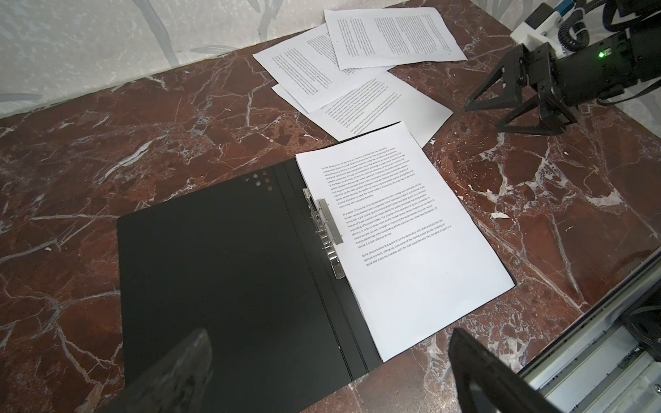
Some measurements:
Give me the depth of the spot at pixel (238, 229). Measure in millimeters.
352 millimeters
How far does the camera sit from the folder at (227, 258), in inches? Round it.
13 inches
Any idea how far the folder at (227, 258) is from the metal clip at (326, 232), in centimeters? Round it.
14 centimeters
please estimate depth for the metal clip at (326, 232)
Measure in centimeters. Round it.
35 centimeters
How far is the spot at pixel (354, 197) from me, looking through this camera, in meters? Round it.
0.38 meters
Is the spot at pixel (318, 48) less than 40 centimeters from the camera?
no
